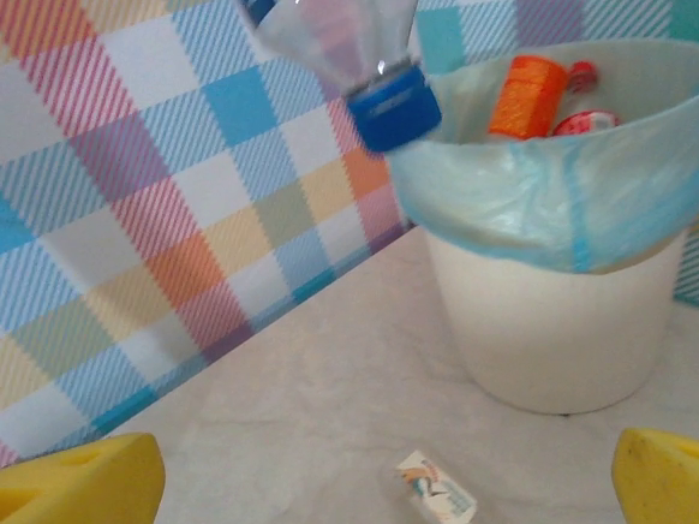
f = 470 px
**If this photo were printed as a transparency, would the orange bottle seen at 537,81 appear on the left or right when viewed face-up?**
right

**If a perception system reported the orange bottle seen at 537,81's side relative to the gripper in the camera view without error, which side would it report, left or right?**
right

